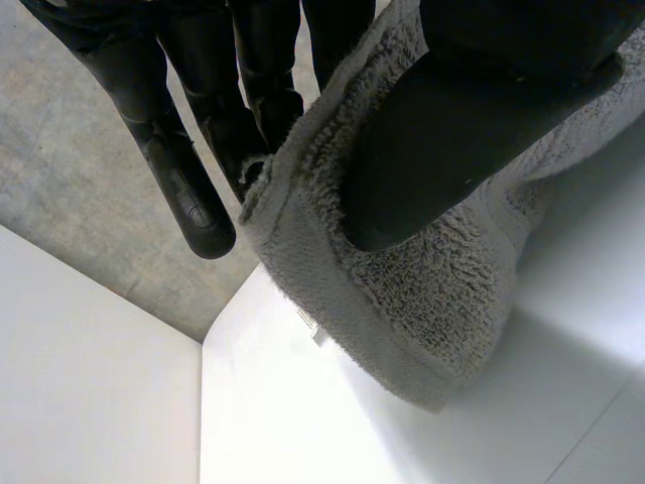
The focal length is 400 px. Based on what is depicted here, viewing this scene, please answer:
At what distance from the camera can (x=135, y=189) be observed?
585 mm

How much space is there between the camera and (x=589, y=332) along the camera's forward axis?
0.545 feet

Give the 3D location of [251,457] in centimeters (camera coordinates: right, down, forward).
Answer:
(-6.0, 17.6, 32.6)

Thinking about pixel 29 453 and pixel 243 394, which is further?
pixel 243 394

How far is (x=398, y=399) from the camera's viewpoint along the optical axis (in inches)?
9.12

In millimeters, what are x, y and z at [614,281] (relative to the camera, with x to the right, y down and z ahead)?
(126, 16, 170)

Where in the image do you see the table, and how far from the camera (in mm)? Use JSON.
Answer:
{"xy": [302, 424], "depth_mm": 295}

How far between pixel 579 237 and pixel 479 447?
0.373 feet

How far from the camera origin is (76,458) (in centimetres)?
31.0

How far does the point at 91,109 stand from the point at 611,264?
0.62m

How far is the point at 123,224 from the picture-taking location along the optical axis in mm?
592

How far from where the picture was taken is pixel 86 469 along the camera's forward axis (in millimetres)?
307

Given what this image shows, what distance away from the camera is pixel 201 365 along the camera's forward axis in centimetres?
57.9

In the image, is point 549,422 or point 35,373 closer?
point 549,422

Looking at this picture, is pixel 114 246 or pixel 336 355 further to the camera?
pixel 114 246

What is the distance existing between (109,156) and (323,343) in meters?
0.44

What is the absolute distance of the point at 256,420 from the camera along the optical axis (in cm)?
35.4

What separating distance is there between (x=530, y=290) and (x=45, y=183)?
2.026 ft
